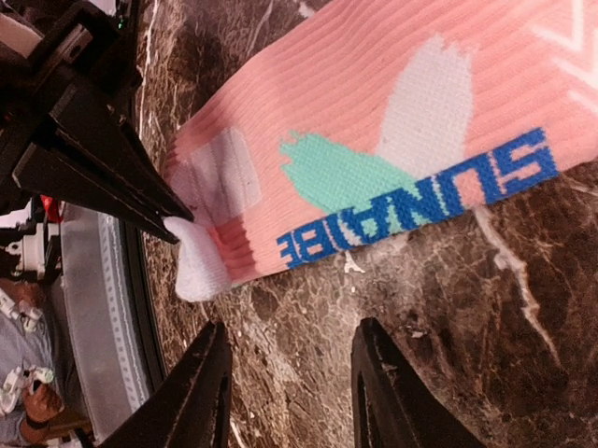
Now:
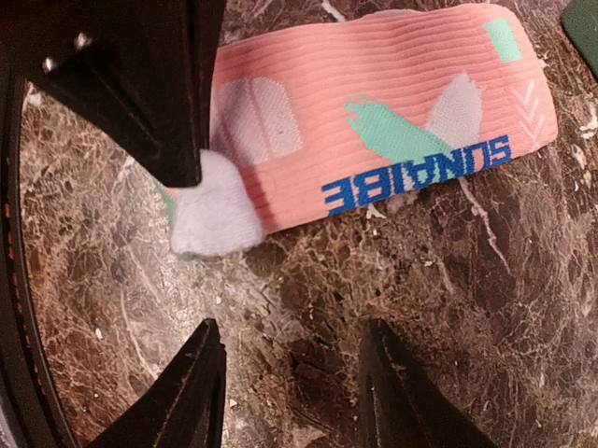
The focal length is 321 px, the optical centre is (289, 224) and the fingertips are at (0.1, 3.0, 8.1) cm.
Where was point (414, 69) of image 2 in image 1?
[361, 63]
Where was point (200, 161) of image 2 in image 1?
[165, 226]
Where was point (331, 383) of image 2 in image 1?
[315, 427]
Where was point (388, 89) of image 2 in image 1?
[326, 108]
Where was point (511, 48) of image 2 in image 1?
out of view
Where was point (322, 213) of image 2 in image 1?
[282, 265]
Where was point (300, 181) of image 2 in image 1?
[263, 232]
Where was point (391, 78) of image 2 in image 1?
[331, 91]
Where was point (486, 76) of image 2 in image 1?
[476, 23]
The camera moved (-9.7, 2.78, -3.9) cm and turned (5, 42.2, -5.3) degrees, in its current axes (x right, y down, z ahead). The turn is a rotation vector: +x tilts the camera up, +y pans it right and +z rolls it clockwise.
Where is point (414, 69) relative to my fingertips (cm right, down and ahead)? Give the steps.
Same point in image 1: (361, 63)
Lens distortion: significant, but it mostly cancels in the depth
Without the rotation = (361, 63) rotated by (-5, -42.2, 5.3) degrees = (125, 79)
Parallax in x = 125 - 414 = -289 px
Pixels from centre = 125 - 289 = -164 px
Depth = (focal length * move right - pixels from centre * move ahead) / parallax = (321 * (-9.7) - (-164) * (-3.9)) / (-289) = (-3113.7 - 639.6) / (-289) = -3753.3 / (-289) = 13.0 cm
Right of the camera ~ 5.8 cm
Down from the camera ~ -7.3 cm
Offset = (right, down, depth) - fingertips = (5.8, -7.3, 13.0) - (0.1, 3.0, 8.1) = (5.7, -10.3, 4.9) cm
Between the fingers? no
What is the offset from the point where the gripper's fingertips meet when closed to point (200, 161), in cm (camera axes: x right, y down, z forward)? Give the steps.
Same point in image 1: (165, 226)
Lens distortion: small
Without the rotation = (165, 226) rotated by (-5, -42.2, 5.3) degrees = (-353, 230)
Parallax in x = -353 - 200 = -553 px
Pixels from centre = -353 - 289 = -642 px
Depth = (focal length * move right - pixels from centre * move ahead) / parallax = (321 * (-9.7) - (-642) * (-3.9)) / (-553) = (-3113.7 - 2503.8) / (-553) = -5617.5 / (-553) = 10.2 cm
Right of the camera ~ -2.9 cm
Down from the camera ~ -2.1 cm
Offset = (right, down, depth) - fingertips = (-2.9, -2.1, 10.2) - (0.1, 3.0, 8.1) = (-3.0, -5.1, 2.1) cm
Between the fingers? no
